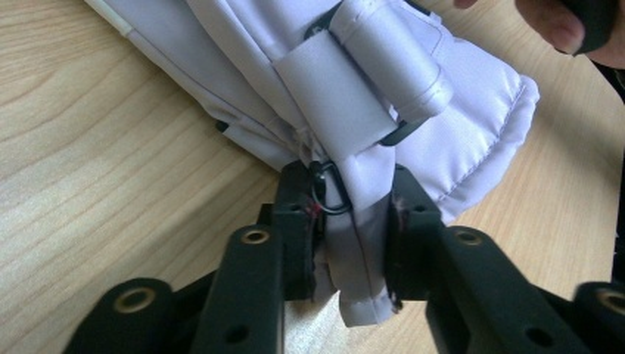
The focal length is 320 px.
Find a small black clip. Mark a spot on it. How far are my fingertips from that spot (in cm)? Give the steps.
Where the fingertips would meet: at (339, 198), depth ≈ 11.4 cm
Small black clip: at (320, 167), depth ≈ 8.1 cm
Ahead = object depth - fingertip depth = 8.1 - 11.4 = -3.3 cm
Right of the fingertips ≈ -0.8 cm
Down from the fingertips ≈ -1.0 cm
Straight-line distance = sqrt(ahead^2 + right^2 + down^2) = sqrt((-3.3)^2 + (-0.8)^2 + (-1.0)^2) = 3.5 cm
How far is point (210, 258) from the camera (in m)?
0.101
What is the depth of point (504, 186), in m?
0.182
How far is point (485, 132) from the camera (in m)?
0.103
